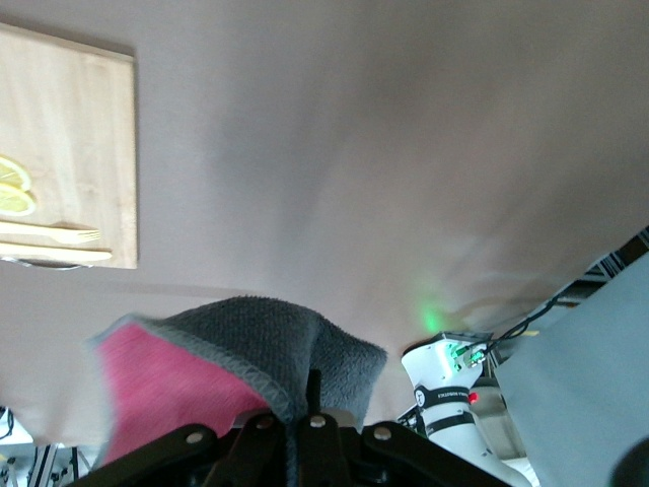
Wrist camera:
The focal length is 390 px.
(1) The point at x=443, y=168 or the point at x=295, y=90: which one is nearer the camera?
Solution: point at x=295, y=90
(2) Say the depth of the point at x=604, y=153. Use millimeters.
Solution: 554
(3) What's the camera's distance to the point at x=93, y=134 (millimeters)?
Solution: 416
